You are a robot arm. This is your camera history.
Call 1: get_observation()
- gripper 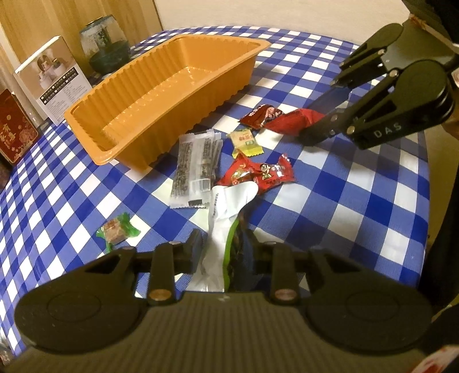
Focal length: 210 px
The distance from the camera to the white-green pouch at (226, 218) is 15.6 cm.
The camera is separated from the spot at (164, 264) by 7.9 cm.
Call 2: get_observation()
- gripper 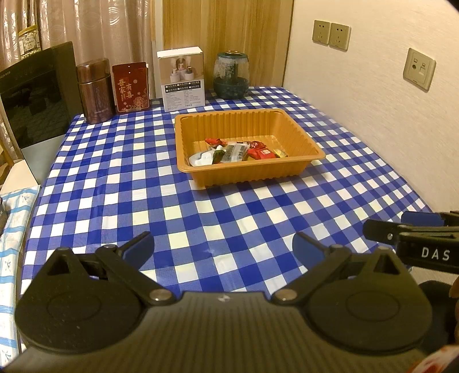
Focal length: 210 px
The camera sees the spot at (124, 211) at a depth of 33.9 cm.
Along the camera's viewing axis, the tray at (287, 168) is 39.3 cm out.
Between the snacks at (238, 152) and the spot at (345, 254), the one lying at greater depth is the snacks at (238, 152).
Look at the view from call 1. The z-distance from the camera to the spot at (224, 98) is 27.9 cm.
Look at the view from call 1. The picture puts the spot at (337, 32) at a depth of 37.5 cm.
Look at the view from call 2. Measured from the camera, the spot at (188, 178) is 41.0 cm away.
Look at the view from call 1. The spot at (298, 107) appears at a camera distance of 25.6 cm.
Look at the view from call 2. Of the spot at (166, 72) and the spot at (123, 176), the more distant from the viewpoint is the spot at (166, 72).
